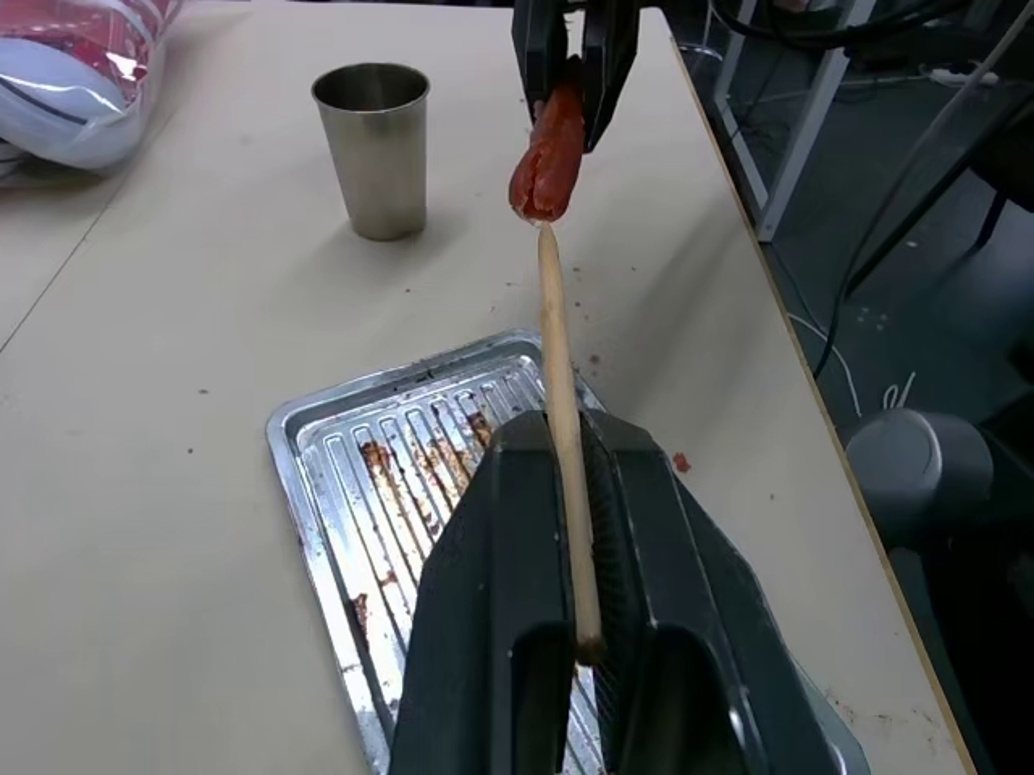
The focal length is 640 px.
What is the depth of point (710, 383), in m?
0.32
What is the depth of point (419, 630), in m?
0.06
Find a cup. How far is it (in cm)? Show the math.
Pixel: (375, 149)
Edges: (370, 63), (370, 239)
Apparent size = 239 - 63 = 176 px
Physical size ~ 9.9 cm
Depth = focal length * physical size / apparent size = 640 * 9.9 / 176 = 36.0 cm
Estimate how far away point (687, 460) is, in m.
0.28
